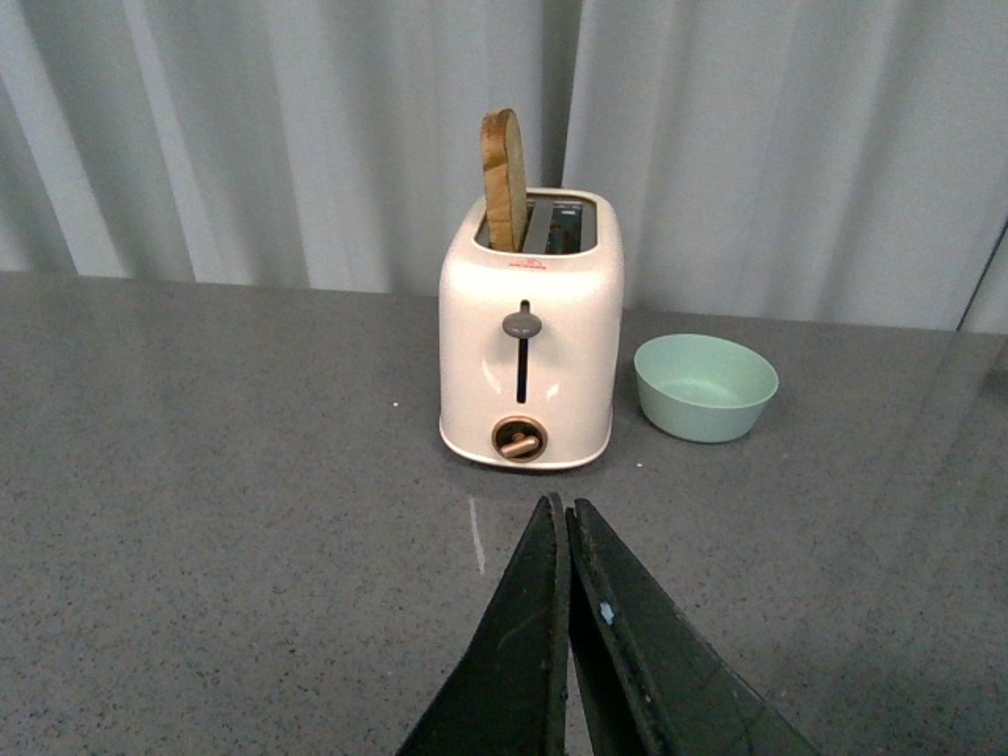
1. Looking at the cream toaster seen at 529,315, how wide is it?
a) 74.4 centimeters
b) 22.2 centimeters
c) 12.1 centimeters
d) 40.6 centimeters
c
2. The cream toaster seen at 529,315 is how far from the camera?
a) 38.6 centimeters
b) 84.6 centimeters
a
